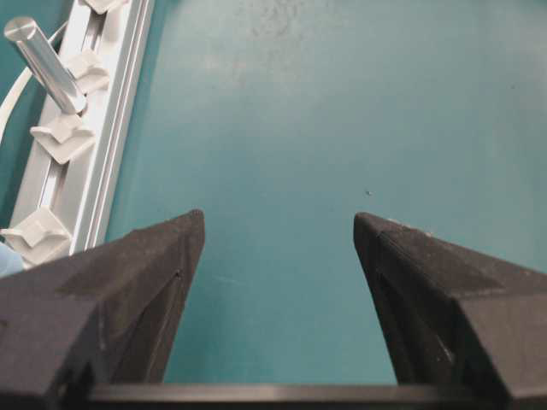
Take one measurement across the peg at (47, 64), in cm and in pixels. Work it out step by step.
Physical size ≈ 1.2 cm
Endpoints: (33, 75), (58, 57)
Size in the image = √((58 - 33)² + (75 - 57)²) = 31 px
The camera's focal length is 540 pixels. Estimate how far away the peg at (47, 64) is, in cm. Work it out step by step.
Distance = focal length · physical size / size in the image = 540 · 1.2 / 31 = 20.9 cm
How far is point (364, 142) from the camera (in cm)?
26.0
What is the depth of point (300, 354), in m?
0.22
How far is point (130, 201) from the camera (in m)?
0.25
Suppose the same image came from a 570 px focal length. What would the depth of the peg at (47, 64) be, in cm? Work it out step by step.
Distance = focal length · physical size / size in the image = 570 · 1.2 / 31 = 22.1 cm
